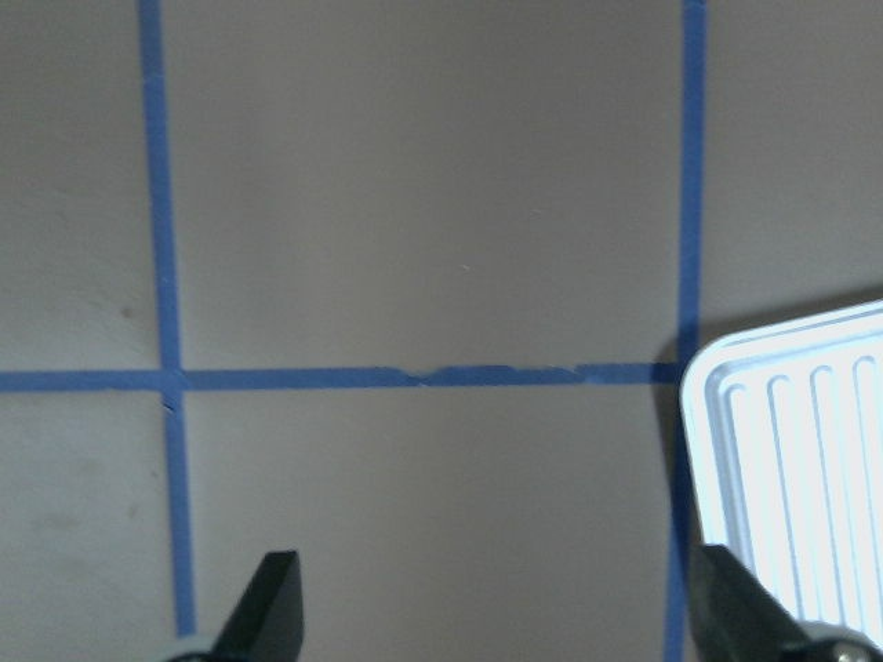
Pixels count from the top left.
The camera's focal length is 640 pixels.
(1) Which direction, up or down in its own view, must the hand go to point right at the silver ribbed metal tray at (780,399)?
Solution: Up.
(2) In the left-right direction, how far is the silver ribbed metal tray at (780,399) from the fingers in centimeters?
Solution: 14.5 cm to the right.
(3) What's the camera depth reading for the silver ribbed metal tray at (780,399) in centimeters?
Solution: 30.0 cm.
